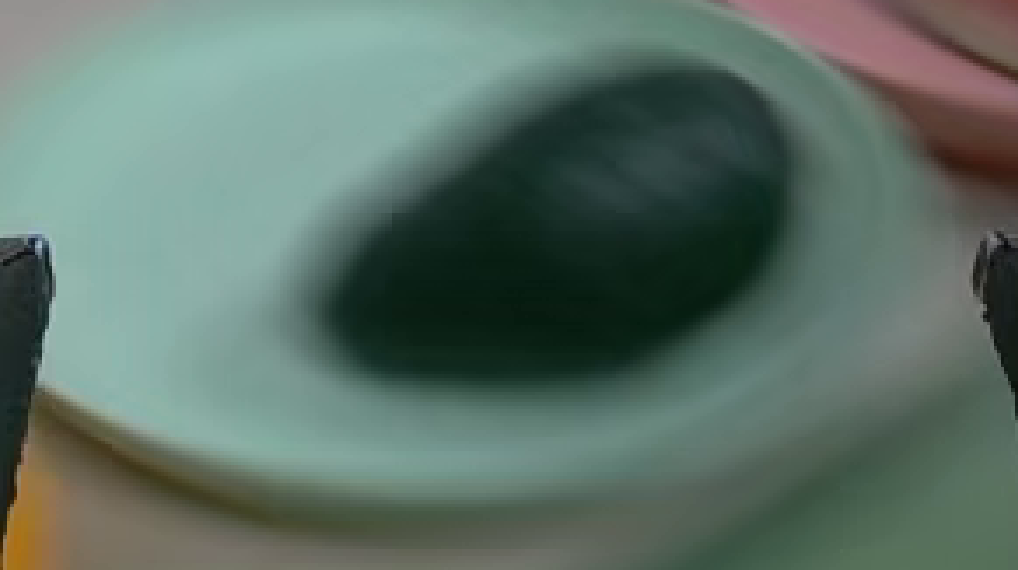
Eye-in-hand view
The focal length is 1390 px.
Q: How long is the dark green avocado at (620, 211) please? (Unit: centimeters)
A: approx. 8.7 cm
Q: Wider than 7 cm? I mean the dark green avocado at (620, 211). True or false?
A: false
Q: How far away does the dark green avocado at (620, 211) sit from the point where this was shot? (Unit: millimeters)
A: approx. 238 mm
